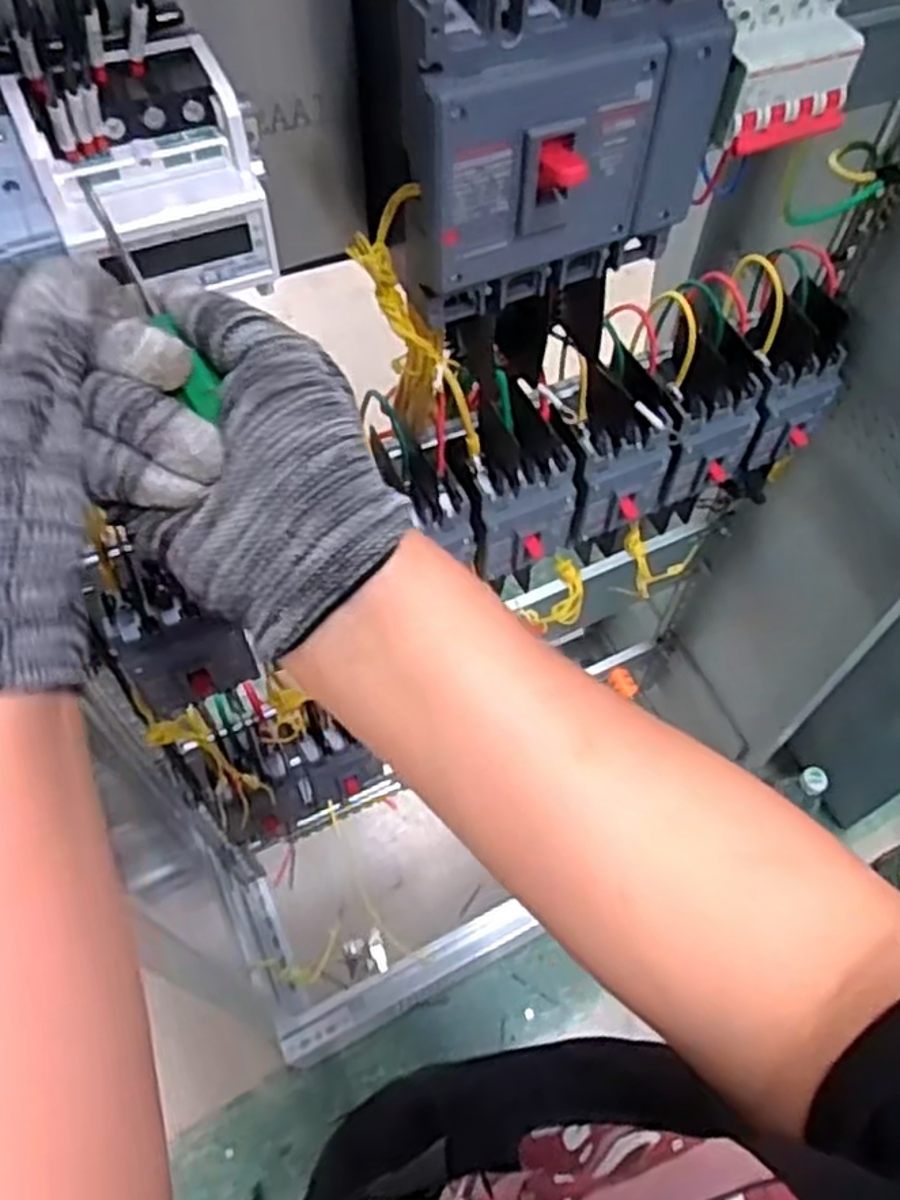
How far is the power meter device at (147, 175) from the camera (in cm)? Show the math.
Edges: (187, 31), (251, 293)
Physical size ≈ 10.5 cm
Size in the image = √((251 − 187)² + (293 − 31)²) = 270 px
Focal length ≈ 910 px
Depth = focal length × physical size ÷ size in the image = 910 × 10.5 ÷ 270 = 35.4 cm
